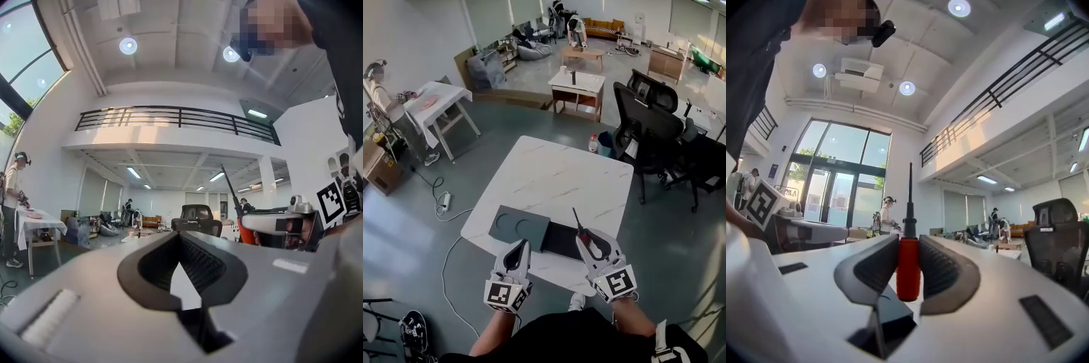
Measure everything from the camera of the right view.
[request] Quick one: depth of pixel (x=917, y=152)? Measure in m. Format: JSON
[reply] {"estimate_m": 4.436}
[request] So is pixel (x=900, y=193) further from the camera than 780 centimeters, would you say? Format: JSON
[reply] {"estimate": false}
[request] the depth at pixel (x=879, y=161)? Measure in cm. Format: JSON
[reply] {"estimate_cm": 395.7}
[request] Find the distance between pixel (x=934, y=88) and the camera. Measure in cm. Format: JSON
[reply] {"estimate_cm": 365.0}
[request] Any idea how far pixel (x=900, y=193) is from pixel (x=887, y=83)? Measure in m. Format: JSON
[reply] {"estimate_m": 4.553}
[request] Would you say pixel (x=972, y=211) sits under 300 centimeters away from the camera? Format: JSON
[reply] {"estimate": false}
